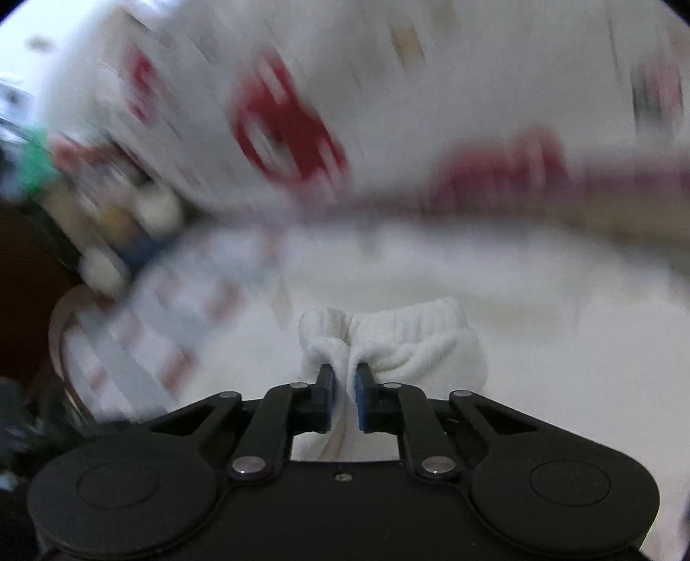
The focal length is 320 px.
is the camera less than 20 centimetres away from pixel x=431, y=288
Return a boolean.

false

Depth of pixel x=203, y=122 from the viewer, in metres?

0.534

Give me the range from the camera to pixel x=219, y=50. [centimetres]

39.8

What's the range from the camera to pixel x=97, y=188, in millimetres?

614

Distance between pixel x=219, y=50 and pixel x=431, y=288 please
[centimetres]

52.1

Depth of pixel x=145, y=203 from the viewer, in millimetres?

694

